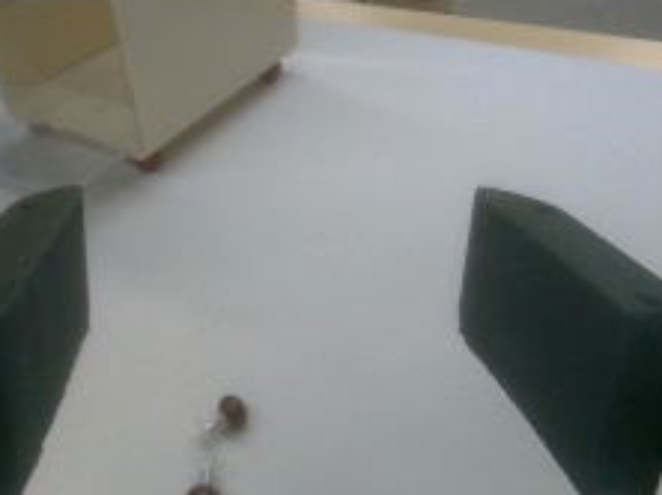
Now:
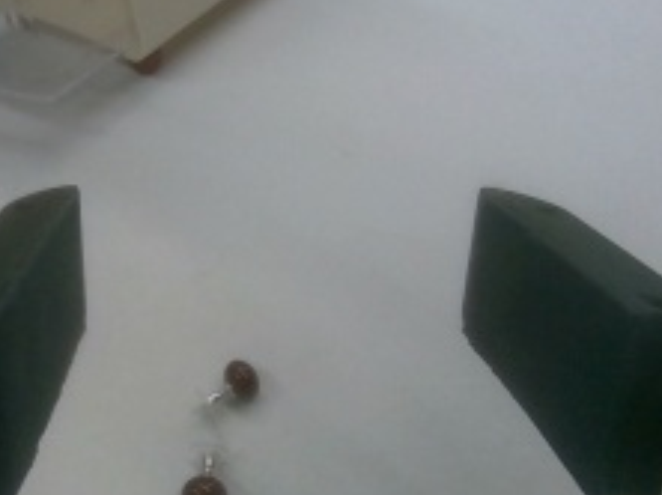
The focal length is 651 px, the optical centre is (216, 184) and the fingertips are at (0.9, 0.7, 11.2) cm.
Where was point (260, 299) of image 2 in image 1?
[249, 350]
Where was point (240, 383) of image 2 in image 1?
[232, 414]
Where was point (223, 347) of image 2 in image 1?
[217, 388]
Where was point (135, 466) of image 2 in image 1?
[142, 483]
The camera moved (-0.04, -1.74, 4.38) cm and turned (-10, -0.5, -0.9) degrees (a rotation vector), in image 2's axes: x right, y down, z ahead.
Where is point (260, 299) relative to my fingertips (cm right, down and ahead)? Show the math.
Same point in image 1: (249, 350)
Lens distortion: small
Without the rotation = (249, 350) rotated by (10, 0.5, 0.9) degrees = (252, 234)
Parallax in y = 234 - 299 = -65 px
Pixels from centre = 234 - 184 = 50 px
Depth = (focal length * move down - pixels from centre * move ahead) / parallax = (651 * (-1.74) - 50 * 4.38) / (-65) = (-1132.74 - 219) / (-65) = -1351.74 / (-65) = 20.8 cm
Right of the camera = (x - centre x) * depth / focal length = (260 - 216) * 20.8 / 651 = 1.4 cm
Down from the camera = (y - centre y) * depth / focal length = (299 - 184) * 20.8 / 651 = 3.7 cm
From the fingertips = (right, down, depth) - fingertips = (1.4, 3.7, 20.8) - (0.9, 0.7, 11.2) = (0.5, 3.0, 9.6) cm
Would closing now pinch that exact spot? no
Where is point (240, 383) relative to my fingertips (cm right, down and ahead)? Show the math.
Same point in image 1: (232, 414)
Lens distortion: small
Without the rotation = (232, 414) rotated by (10, 0.5, 0.9) degrees = (234, 293)
Parallax in y = 293 - 383 = -90 px
Pixels from centre = 293 - 184 = 109 px
Depth = (focal length * move down - pixels from centre * move ahead) / parallax = (651 * (-1.74) - 109 * 4.38) / (-90) = (-1132.74 - 477.42) / (-90) = -1610.16 / (-90) = 17.9 cm
Right of the camera = (x - centre x) * depth / focal length = (240 - 216) * 17.9 / 651 = 0.7 cm
Down from the camera = (y - centre y) * depth / focal length = (383 - 184) * 17.9 / 651 = 5.5 cm
From the fingertips = (right, down, depth) - fingertips = (0.7, 5.5, 17.9) - (0.9, 0.7, 11.2) = (-0.2, 4.8, 6.7) cm
Would closing now pinch that exact spot? no
